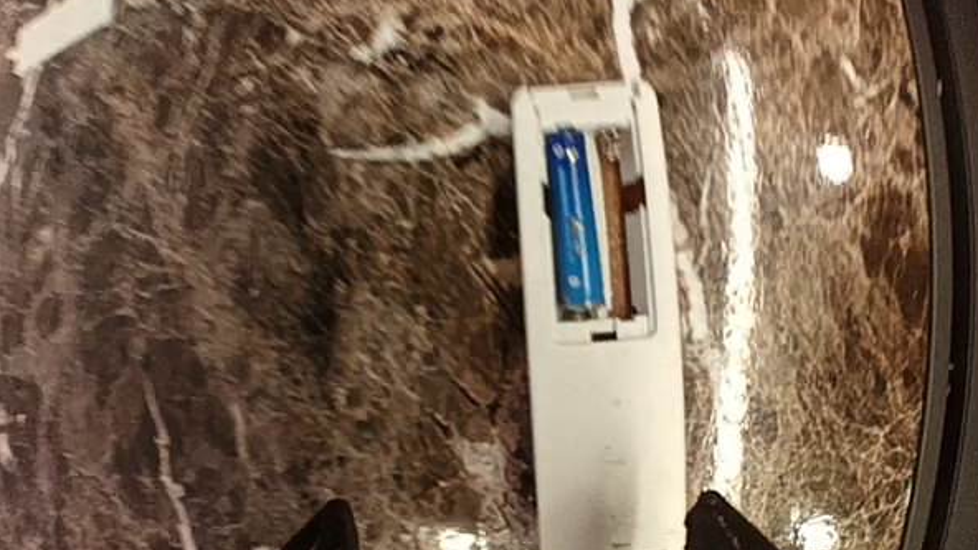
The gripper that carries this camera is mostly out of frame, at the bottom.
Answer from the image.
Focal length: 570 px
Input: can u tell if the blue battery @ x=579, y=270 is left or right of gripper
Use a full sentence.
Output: To bring the tool in line with the blue battery @ x=579, y=270, nudge it right.
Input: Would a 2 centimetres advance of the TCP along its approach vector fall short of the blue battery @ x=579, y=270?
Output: Yes
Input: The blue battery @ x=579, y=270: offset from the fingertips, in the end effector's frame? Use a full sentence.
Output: The TCP reaches the blue battery @ x=579, y=270 after a tool-frame translation of 1.2 centimetres to the right, 2.6 centimetres up and 5.0 centimetres forward.
